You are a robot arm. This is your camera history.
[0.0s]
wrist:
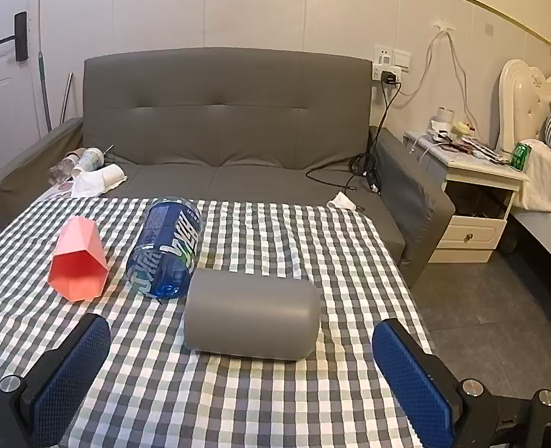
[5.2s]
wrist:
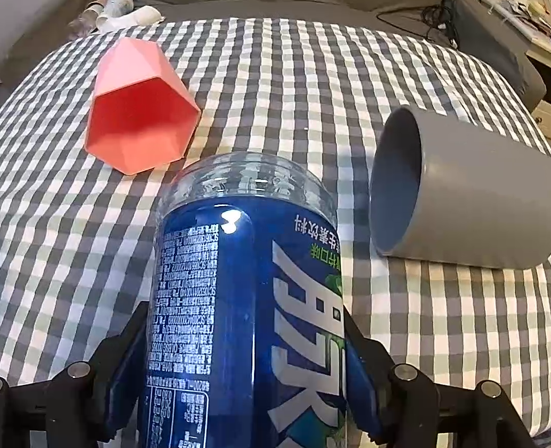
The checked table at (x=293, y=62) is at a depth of 9.8 in.
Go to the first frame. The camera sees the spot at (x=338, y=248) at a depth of 16.2 in.
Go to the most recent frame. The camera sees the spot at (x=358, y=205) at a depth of 6.9 in.
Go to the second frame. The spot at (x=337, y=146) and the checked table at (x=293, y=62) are 4.2 in apart.
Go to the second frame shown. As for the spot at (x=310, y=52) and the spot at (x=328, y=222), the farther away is the spot at (x=310, y=52).
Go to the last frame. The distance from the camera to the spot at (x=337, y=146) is 7.8 in.
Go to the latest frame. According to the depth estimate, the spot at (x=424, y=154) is 4.2 in from the camera.
